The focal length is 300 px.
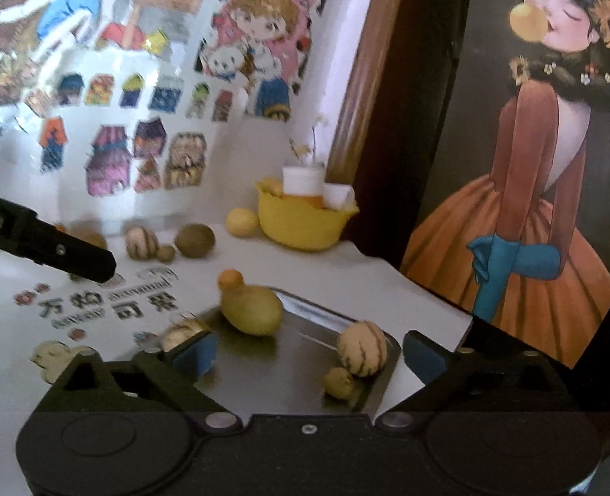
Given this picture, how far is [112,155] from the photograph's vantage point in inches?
15.14

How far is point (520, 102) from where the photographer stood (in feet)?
1.77

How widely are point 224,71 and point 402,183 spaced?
55.3 centimetres

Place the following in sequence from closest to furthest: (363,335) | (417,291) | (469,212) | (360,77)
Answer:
(363,335) → (417,291) → (360,77) → (469,212)

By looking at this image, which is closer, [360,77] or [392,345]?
[392,345]

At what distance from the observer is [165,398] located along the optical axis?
62 millimetres

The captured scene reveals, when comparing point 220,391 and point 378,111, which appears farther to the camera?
point 378,111

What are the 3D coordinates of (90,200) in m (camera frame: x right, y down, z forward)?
(-0.339, -0.079, 0.381)

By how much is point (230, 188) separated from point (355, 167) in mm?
275

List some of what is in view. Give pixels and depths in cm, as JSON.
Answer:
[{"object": "small yellowish fruit", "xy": [339, 382], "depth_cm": 24.5}, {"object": "striped fruit", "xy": [362, 348], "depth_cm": 26.9}]

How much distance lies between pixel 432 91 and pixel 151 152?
2.334 ft

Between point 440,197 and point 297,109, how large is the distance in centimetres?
42.6

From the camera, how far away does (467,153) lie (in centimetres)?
66.3

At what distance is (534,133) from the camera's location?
20.94 inches

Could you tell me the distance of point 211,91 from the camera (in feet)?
1.52

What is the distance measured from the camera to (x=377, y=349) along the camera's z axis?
0.886 ft

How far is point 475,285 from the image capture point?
0.69 m

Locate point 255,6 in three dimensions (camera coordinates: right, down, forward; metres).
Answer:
(-0.097, -0.467, 0.434)
